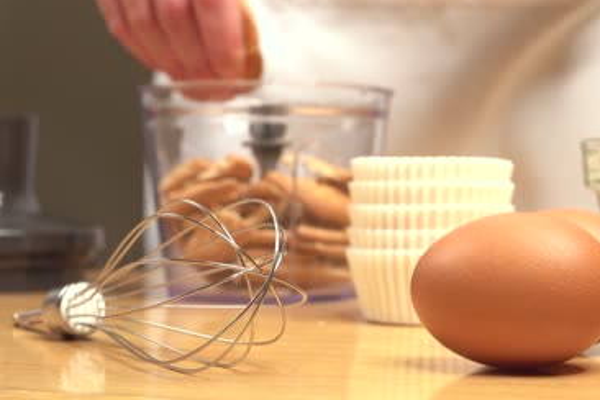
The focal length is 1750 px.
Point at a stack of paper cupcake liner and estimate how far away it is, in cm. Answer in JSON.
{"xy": [413, 220], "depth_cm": 64.5}
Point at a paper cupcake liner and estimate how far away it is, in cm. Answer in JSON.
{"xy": [431, 192], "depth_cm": 64.7}
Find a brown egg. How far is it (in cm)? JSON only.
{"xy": [517, 290], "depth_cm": 51.2}
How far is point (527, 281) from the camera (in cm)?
51.4
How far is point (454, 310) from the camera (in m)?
0.519
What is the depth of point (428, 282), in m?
0.526
